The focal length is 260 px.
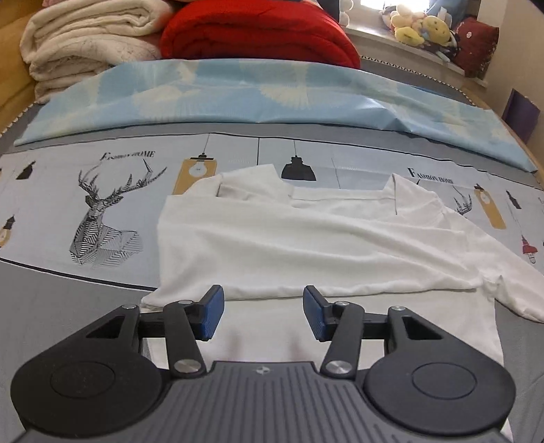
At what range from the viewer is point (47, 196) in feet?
1.138

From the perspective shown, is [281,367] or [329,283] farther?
[329,283]

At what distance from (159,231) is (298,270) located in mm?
177

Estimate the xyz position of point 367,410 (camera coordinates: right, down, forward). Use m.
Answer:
(0.022, 0.042, 0.043)

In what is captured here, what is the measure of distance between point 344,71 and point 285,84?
0.177 meters

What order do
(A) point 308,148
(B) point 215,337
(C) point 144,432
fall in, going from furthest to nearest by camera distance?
(A) point 308,148
(B) point 215,337
(C) point 144,432

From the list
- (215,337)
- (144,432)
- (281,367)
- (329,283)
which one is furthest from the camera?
(329,283)

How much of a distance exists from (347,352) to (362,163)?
1.459 feet

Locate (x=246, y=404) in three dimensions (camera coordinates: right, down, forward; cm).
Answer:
(-0.5, 4.0, 4.7)

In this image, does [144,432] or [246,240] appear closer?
[144,432]

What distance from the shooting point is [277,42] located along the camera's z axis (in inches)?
21.90

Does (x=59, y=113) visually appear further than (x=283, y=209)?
Yes

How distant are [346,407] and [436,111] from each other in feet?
2.901

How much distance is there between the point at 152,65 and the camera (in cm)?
54.7

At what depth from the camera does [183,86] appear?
1.833 ft

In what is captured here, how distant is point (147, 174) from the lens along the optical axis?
0.394m

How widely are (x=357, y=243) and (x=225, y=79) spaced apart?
52.3 cm

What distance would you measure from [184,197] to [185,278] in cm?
11.6

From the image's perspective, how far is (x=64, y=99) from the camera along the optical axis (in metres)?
0.531

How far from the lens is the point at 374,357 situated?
9.14 inches

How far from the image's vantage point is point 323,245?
1.071 feet

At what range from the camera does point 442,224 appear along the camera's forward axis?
36.7cm

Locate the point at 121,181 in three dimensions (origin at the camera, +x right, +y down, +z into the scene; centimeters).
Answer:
(-25.4, -7.0, 38.1)
